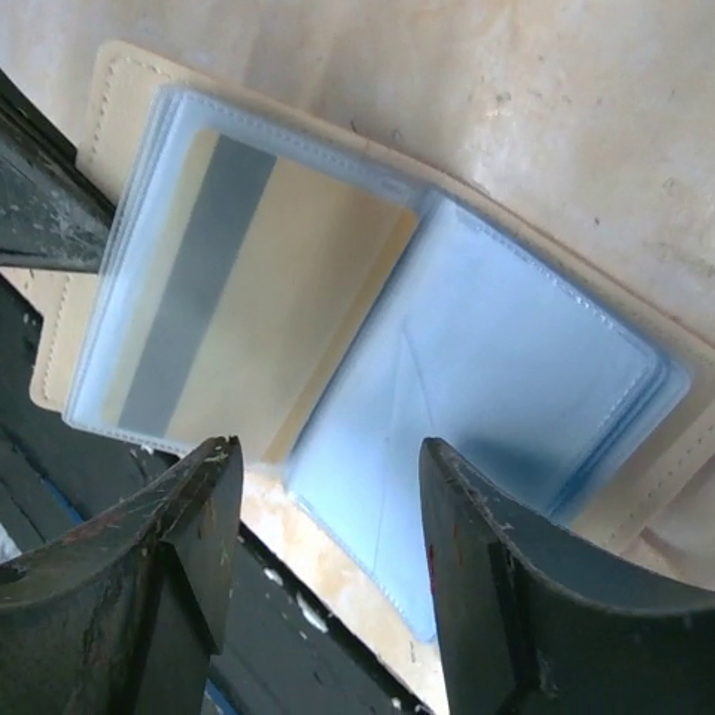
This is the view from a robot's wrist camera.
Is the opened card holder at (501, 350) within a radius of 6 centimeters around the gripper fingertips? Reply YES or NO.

YES.

